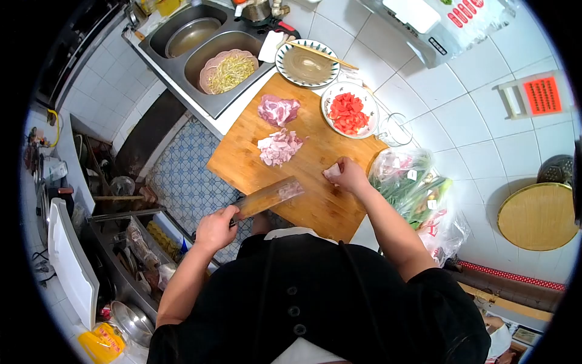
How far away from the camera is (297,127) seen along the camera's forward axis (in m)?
0.523

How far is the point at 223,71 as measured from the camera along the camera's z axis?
59.5 cm

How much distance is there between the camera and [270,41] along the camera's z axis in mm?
510

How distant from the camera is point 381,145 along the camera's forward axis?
0.576 m

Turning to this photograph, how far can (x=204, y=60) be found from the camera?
56.0cm

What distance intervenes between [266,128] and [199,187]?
0.959 metres

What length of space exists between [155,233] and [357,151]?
1358 millimetres

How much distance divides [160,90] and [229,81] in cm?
104.0

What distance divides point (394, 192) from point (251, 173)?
1.355 ft

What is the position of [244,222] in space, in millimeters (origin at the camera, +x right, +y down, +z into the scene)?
(-413, 282, 1239)

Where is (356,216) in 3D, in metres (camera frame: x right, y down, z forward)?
(0.156, 0.104, 0.541)

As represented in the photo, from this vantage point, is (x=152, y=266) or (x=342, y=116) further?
(x=152, y=266)

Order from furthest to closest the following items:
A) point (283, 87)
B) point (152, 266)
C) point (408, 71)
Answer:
point (152, 266) → point (283, 87) → point (408, 71)

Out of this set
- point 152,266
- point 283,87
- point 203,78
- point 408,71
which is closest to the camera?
point 408,71

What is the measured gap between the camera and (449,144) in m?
0.467

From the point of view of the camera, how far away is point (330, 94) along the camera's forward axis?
1.689 ft

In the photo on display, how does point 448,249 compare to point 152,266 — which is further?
point 152,266

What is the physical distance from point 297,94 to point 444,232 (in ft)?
2.251

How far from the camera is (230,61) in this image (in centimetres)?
60.5

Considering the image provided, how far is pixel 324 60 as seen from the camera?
0.509m

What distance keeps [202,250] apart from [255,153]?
11.36 inches

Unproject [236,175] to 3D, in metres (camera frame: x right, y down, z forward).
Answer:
(-0.183, -0.017, 0.483)
